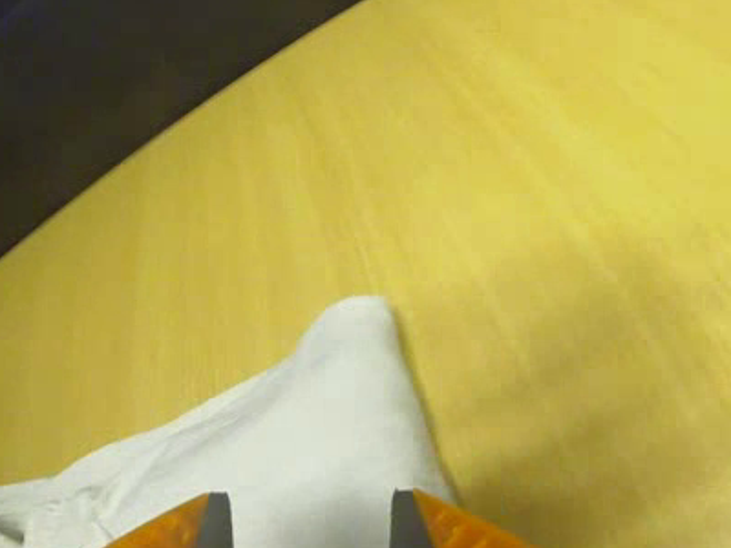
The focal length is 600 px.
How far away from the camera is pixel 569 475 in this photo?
21.6cm

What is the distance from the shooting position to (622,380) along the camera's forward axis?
9.05 inches

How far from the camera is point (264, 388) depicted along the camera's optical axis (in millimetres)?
296

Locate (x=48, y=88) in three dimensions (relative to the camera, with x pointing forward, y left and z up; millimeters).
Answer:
(483, 305, 205)

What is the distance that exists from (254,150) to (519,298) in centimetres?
31.3

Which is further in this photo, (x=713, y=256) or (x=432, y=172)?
(x=432, y=172)

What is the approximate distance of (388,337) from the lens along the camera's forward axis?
0.921 feet

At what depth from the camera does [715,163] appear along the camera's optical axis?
26.1cm

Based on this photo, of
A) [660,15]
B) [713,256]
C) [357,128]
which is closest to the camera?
[713,256]

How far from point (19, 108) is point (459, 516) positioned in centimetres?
56.8

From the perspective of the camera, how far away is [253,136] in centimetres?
51.8

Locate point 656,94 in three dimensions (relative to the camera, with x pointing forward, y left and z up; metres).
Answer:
(0.304, -0.177, 0.118)

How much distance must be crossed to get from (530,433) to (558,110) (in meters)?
0.223

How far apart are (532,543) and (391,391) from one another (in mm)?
99

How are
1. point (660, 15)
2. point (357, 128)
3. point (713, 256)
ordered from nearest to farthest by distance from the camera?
point (713, 256) < point (660, 15) < point (357, 128)

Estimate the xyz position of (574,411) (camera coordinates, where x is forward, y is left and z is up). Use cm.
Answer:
(23.2, -9.0, -6.6)

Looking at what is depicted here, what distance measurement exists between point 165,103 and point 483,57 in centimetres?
34.2

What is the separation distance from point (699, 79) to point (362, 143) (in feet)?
0.805

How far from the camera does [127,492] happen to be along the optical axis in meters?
0.294

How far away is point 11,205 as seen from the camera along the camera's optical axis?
586mm

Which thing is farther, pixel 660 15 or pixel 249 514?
pixel 660 15

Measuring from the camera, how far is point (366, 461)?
0.776 ft
